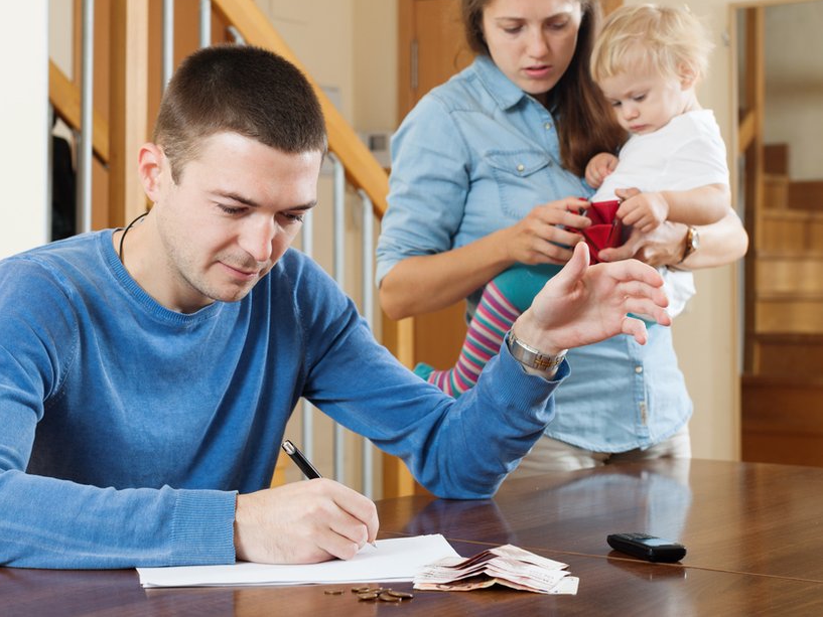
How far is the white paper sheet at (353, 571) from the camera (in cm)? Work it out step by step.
Opposite edges: (141, 587), (456, 554)
Physical size ≈ 28.7 cm
Size in pixels = sqrt((456 - 141)^2 + (587 - 554)^2) = 317 px
Focal length ≈ 1250 px
Distance = focal length * physical size / size in pixels = 1250 * 28.7 / 317 = 113.2 cm
